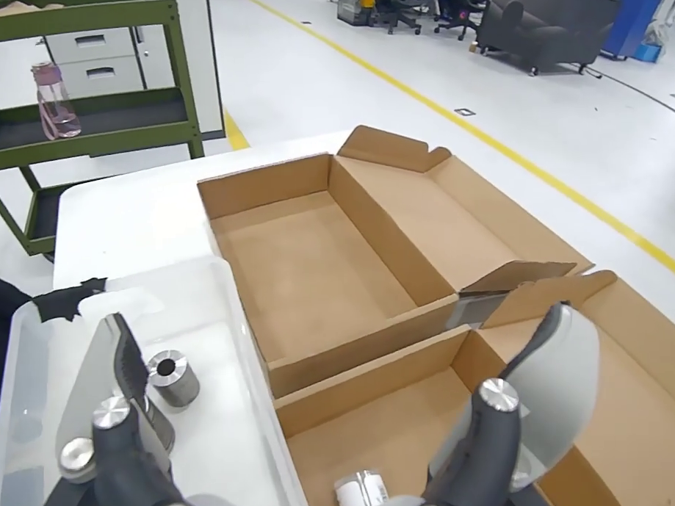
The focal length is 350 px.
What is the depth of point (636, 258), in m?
1.306
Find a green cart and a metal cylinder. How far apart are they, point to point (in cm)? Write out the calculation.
Green cart: pixel (83, 14), depth ≈ 78.5 cm
Metal cylinder: pixel (173, 376), depth ≈ 32.0 cm
Difference across the image ≈ 84.7 cm
Depth difference = 78.5 − 32.0 = 46.5 cm
Total distance = √(difference across the image² + depth difference²) = √(84.7² + 46.5²) = 96.6 cm
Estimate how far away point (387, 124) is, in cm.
201.5
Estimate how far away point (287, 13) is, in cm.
377.0
